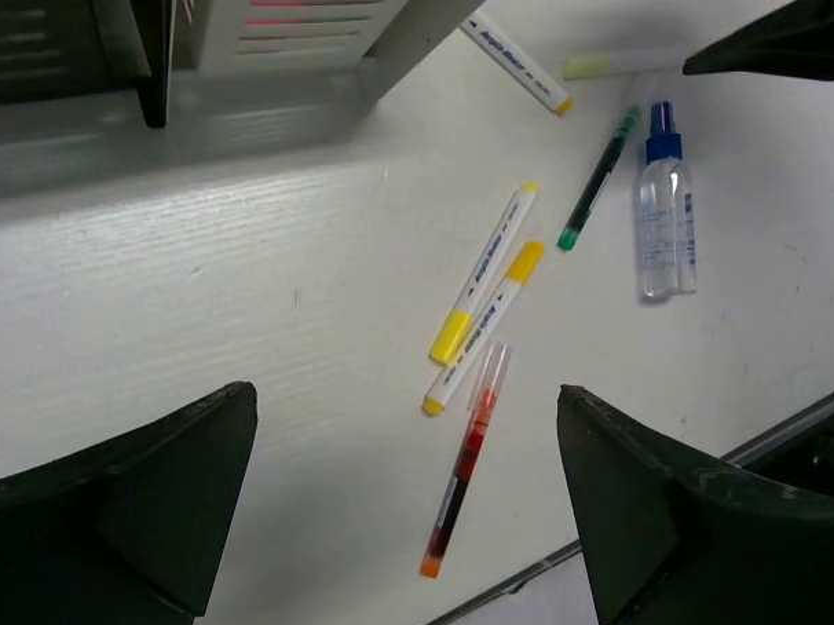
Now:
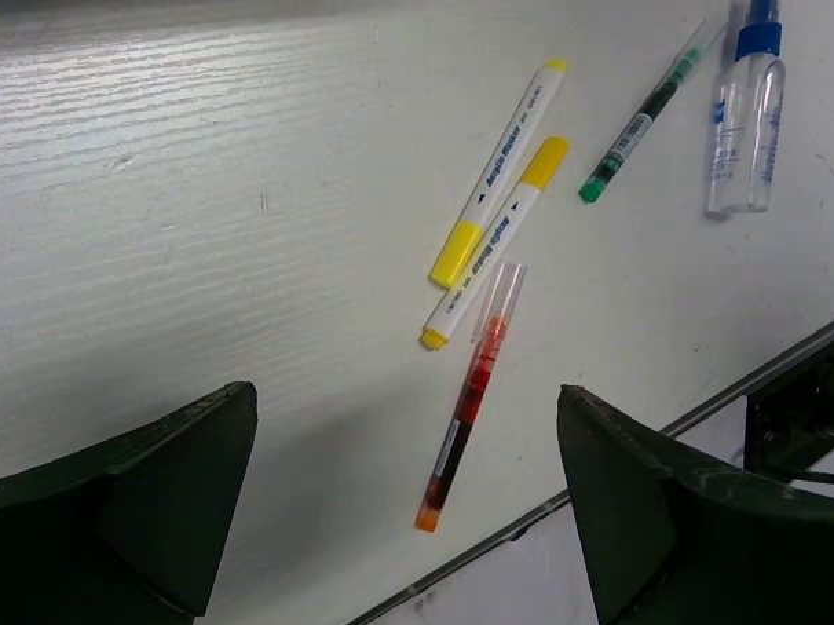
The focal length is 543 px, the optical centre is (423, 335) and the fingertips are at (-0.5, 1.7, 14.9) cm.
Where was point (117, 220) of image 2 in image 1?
[189, 313]
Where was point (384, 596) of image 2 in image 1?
out of view
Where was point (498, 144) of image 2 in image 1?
[485, 248]
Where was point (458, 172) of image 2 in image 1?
[452, 272]
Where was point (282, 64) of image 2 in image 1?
[313, 197]
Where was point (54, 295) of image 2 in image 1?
[141, 368]
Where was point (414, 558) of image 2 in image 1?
[419, 603]
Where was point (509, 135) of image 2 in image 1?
[493, 241]
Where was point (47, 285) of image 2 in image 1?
[136, 361]
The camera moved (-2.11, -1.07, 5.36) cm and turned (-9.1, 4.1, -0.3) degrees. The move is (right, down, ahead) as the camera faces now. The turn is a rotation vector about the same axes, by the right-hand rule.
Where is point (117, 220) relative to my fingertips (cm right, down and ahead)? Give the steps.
Same point in image 1: (189, 313)
Lens distortion: small, but the shift is too small to rely on once the turn is undone
Depth by eye ~ 18.5 cm
Right of the camera = (x - centre x) * depth / focal length = (117 - 423) * 18.5 / 543 = -10.4 cm
Down from the camera = (y - centre y) * depth / focal length = (220 - 335) * 18.5 / 543 = -3.9 cm
Offset = (right, down, depth) - fingertips = (-10.4, -3.9, 18.5) - (-0.5, 1.7, 14.9) = (-9.9, -5.6, 3.6) cm
Between the fingers? no
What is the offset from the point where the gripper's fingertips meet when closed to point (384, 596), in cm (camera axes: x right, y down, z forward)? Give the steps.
Same point in image 1: out of view, so can't triangulate
Depth by eye ~ 27.2 cm
Right of the camera = (x - centre x) * depth / focal length = (384 - 423) * 27.2 / 543 = -2.0 cm
Down from the camera = (y - centre y) * depth / focal length = (596 - 335) * 27.2 / 543 = 13.1 cm
Offset = (right, down, depth) - fingertips = (-2.0, 13.1, 27.2) - (-0.5, 1.7, 14.9) = (-1.5, 11.4, 12.3) cm
Between the fingers? no
